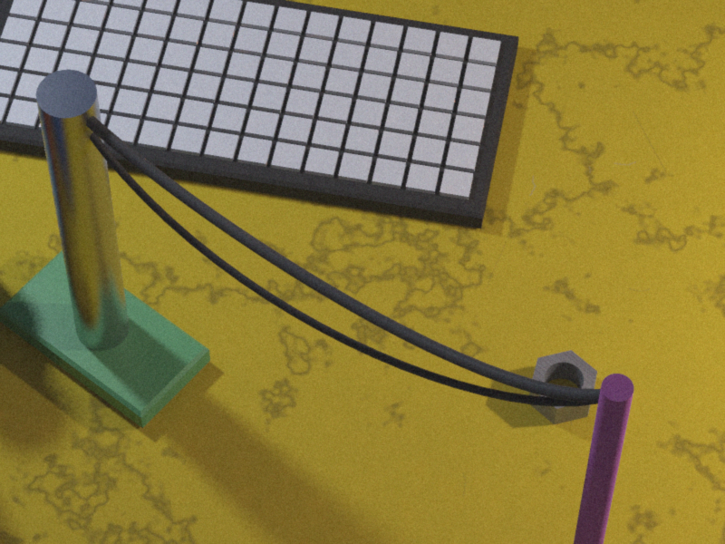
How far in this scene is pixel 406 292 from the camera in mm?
1328

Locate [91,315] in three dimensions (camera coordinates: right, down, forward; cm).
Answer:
(-14.0, 2.2, 126.0)

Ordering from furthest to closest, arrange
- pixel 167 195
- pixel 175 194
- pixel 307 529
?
pixel 167 195, pixel 307 529, pixel 175 194

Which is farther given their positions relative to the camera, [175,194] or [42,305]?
[42,305]

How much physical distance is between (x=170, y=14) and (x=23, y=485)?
0.308 m

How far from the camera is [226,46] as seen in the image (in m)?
1.399

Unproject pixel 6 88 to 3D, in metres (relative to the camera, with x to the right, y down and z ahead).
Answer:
(-0.201, -0.104, 1.381)

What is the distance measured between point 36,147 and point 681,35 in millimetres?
380

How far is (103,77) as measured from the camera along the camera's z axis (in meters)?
1.386

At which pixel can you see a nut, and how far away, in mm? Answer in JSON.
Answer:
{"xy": [567, 371], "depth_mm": 1292}

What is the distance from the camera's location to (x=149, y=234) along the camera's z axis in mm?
1348

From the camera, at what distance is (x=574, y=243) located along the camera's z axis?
4.419 feet

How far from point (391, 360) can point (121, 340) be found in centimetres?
24.8

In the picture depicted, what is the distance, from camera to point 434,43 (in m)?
1.405

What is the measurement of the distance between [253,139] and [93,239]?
185mm

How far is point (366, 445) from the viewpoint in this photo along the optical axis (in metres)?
1.276

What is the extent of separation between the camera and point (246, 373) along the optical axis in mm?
1300
